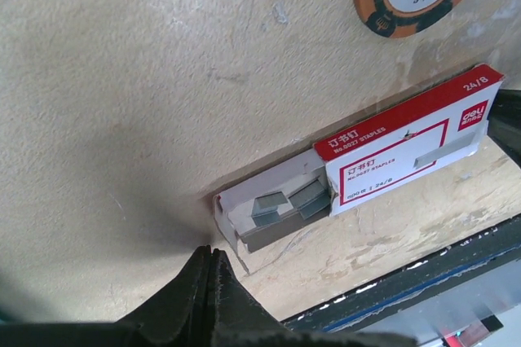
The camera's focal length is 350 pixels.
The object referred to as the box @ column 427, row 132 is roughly 6.6 centimetres long.
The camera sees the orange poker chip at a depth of 9.4 centimetres.
